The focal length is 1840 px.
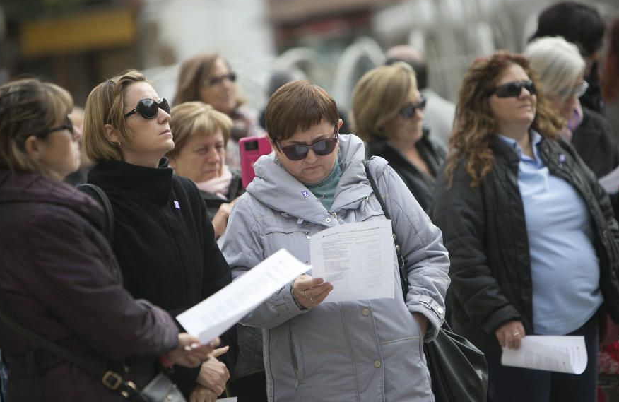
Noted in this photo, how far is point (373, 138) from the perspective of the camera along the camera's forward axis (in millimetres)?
9930

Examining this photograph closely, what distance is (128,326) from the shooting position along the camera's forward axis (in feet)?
16.8

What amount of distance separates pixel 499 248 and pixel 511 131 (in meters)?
0.70

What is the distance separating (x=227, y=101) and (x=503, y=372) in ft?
10.2

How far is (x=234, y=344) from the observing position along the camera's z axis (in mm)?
6593

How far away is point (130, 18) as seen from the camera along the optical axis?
172ft

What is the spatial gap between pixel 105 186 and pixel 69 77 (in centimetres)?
4870

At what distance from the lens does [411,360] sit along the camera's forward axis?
6504 millimetres

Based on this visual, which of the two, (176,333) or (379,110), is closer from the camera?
(176,333)

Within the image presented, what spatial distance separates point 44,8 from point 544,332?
43615 mm

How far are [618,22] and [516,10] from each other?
56.7ft

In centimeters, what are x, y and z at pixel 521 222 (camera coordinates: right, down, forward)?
(97, 10, 836)

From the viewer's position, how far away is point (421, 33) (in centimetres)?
1994

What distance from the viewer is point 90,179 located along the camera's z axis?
625 centimetres

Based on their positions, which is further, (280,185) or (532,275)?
(532,275)

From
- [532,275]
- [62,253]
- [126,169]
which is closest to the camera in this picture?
[62,253]

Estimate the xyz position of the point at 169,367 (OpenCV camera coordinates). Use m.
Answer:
(-0.43, 0.52, 5.69)

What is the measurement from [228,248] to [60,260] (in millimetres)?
1769

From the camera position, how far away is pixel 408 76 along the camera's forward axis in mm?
9876

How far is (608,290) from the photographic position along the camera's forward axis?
8.52 metres

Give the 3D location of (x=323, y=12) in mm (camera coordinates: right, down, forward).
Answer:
(423, -5505, 53566)

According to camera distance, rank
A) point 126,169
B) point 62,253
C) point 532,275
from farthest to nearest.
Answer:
point 532,275
point 126,169
point 62,253
